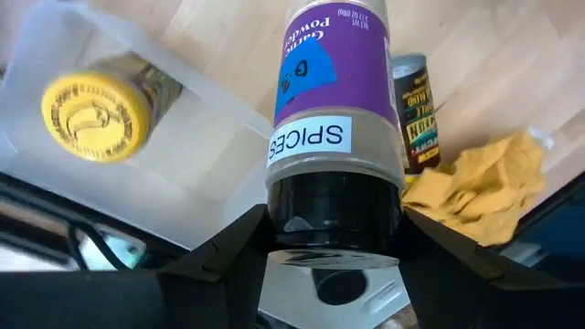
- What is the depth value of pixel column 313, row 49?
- Roughly 4.1in
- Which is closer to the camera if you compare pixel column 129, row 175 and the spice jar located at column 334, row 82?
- The spice jar located at column 334, row 82
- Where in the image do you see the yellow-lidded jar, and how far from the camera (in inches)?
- column 96, row 115, 6.0in
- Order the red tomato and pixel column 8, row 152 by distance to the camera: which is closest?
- I can't answer that: there isn't a red tomato in the photo.
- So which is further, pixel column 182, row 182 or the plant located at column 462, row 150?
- I can't tell, because I don't see any plant.
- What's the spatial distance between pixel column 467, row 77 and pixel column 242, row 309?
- Roughly 12.0in
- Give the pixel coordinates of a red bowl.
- The camera can't see the red bowl from here.
